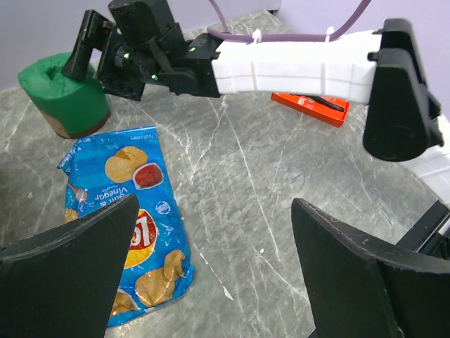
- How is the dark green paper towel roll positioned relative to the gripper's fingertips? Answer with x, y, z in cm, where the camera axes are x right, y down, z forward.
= [-25.0, -12.6, 31.6]
